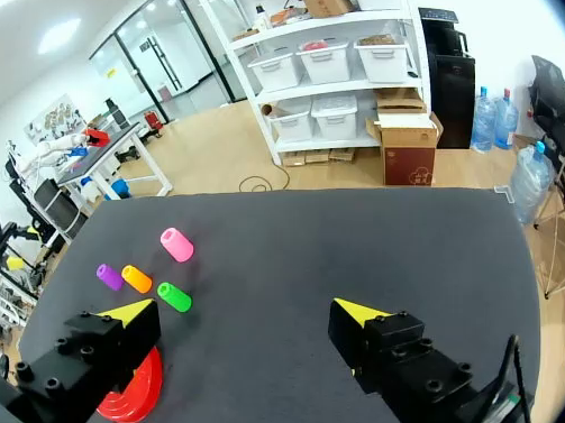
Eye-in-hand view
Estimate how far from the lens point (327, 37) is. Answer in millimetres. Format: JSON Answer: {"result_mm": 1420}
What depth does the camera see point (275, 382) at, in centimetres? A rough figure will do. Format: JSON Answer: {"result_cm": 22}
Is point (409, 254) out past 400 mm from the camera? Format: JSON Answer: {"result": false}
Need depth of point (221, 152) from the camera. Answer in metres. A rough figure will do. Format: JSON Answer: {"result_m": 2.33}
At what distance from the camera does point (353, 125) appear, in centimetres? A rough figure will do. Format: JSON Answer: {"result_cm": 154}
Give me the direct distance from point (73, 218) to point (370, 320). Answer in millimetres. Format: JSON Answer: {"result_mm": 1760}
